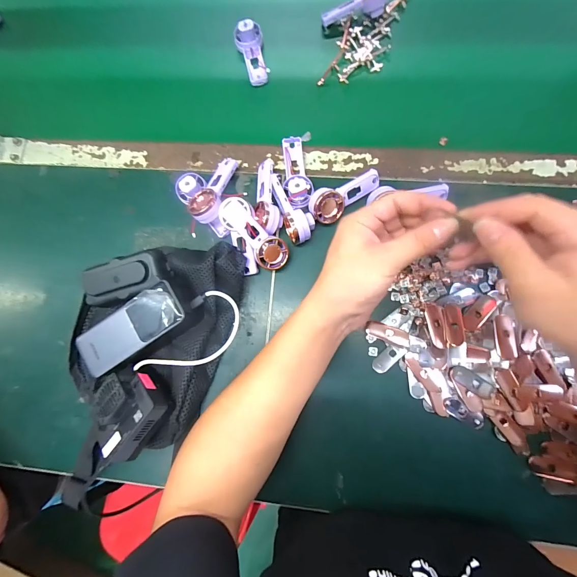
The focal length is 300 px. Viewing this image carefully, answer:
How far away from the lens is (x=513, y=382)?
330mm

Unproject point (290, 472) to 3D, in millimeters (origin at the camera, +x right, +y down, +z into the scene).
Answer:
(2, 209, 341)

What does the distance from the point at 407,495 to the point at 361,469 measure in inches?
2.11

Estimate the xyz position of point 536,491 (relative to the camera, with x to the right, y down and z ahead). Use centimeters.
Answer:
(26.8, 22.0, 32.5)

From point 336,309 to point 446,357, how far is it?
0.168m

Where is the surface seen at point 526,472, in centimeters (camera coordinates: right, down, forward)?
(26.0, 20.2, 32.9)

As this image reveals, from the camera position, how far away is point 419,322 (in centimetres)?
35.7

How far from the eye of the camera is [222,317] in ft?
1.210

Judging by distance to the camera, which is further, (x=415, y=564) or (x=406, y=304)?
(x=406, y=304)

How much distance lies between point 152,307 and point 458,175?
15.72 inches

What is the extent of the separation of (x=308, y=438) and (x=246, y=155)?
0.371 m

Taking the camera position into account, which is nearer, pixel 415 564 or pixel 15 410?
pixel 415 564

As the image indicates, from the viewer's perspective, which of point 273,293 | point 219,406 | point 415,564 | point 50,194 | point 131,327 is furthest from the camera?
point 50,194

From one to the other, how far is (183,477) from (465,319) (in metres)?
0.342

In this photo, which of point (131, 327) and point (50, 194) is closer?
point (131, 327)

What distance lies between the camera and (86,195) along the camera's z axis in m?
0.431

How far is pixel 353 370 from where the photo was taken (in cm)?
36.3

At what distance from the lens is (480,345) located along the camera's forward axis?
1.116ft

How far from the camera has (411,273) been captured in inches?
14.42

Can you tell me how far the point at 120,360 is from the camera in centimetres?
33.2

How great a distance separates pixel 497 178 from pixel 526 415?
0.919 ft

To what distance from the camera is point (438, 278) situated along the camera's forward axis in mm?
361

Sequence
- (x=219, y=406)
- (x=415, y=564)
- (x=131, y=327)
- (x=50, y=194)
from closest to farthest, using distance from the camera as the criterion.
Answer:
(x=415, y=564)
(x=219, y=406)
(x=131, y=327)
(x=50, y=194)
